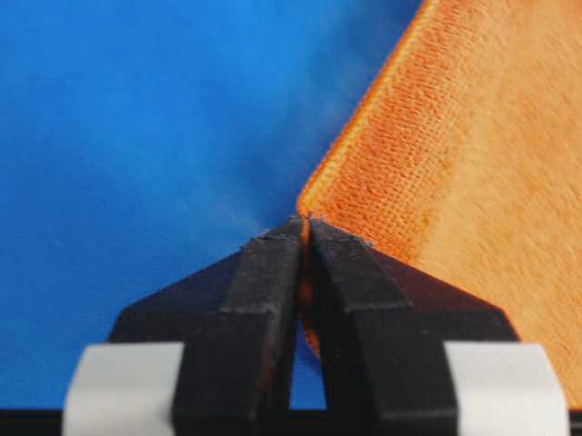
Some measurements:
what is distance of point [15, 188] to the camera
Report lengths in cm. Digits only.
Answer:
21.1
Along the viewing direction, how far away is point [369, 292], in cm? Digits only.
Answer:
9.1
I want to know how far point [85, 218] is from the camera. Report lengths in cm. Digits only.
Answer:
21.0
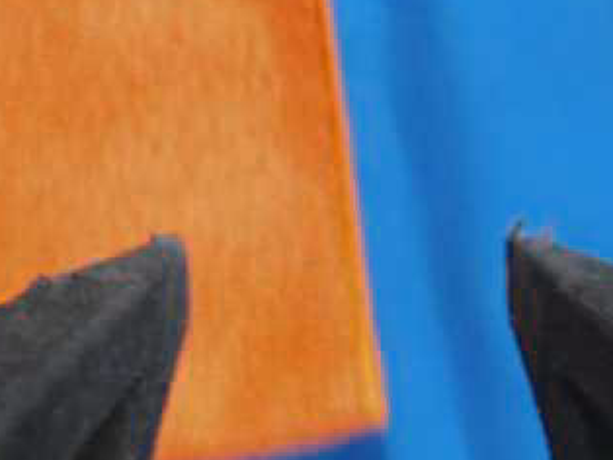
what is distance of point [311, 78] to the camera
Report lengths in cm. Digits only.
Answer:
30.5
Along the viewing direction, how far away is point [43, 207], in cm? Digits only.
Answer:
29.5
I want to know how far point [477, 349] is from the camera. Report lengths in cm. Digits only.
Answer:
29.3
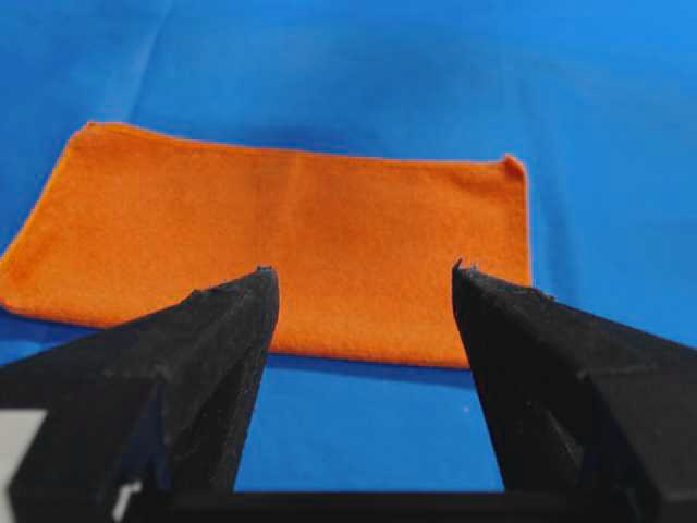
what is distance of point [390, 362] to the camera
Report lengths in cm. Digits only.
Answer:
36.7
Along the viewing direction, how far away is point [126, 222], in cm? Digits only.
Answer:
41.5
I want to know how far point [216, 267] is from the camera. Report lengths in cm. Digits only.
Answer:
39.5
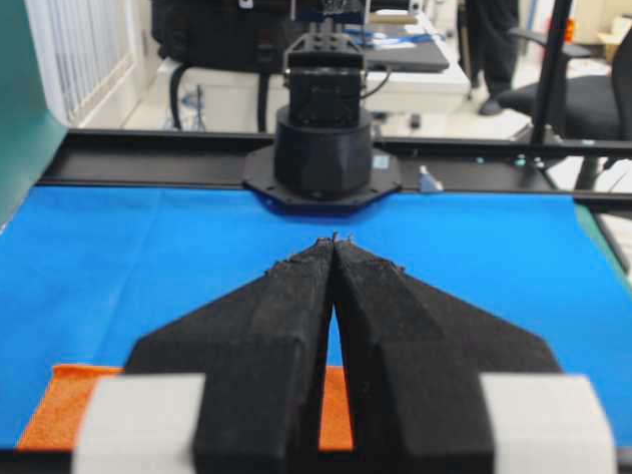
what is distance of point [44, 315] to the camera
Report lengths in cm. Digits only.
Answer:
52.6
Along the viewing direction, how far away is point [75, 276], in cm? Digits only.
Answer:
57.5
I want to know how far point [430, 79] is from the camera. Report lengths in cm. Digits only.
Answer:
136.9
